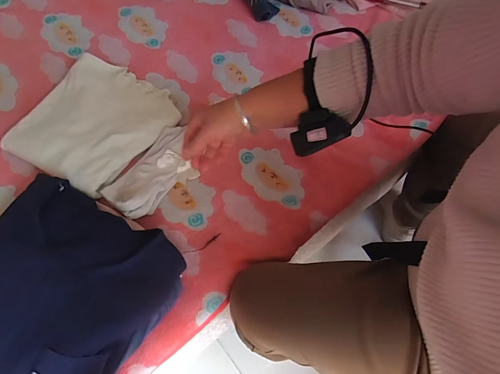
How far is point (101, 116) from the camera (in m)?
0.607
